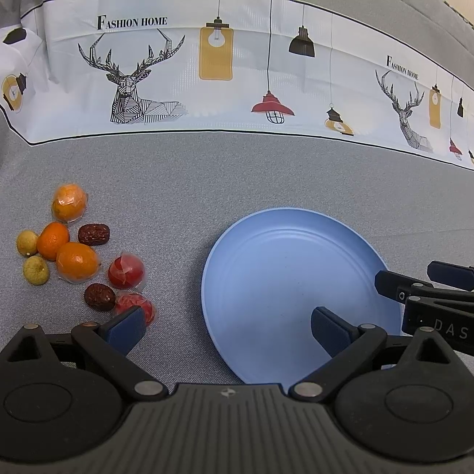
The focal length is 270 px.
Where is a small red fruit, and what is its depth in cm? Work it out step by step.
Position in the image: (127, 270)
Edge pixels: (123, 253), (129, 288)
Size in pixels = sqrt((129 - 123)^2 + (288 - 253)^2) = 36 px
Physical size ≈ 3.0 cm
Distance from the camera = focal length * physical size / size in pixels = 270 * 3.0 / 36 = 22.5 cm
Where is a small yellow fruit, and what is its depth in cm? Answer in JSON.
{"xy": [36, 272], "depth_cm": 19.9}
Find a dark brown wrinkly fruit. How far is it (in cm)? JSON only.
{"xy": [99, 296], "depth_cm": 20.3}
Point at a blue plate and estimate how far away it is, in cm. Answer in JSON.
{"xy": [283, 262], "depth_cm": 26.6}
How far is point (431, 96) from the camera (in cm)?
51.7
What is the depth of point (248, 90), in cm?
43.0
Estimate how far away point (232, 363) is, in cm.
19.0
